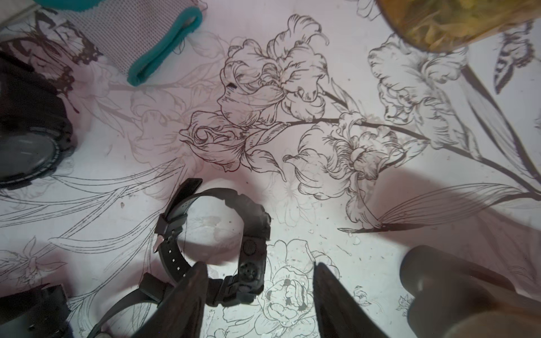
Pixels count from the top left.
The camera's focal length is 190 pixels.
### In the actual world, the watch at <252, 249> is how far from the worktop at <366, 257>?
13.3cm.

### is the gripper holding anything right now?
No, nothing between the fingers.

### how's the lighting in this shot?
It's dim and uneven, with soft shadows and darker corners.

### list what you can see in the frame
A dark looped strap like a watch, other dark items at the left edge, a mesh piece with teal trim, a shiny yellow-brown item, a greyish rounded object at lower right, and two dark gripper fingers, over a floral-patterned surface.

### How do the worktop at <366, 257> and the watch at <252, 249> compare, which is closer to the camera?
The watch.

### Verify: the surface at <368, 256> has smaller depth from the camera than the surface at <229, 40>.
No.

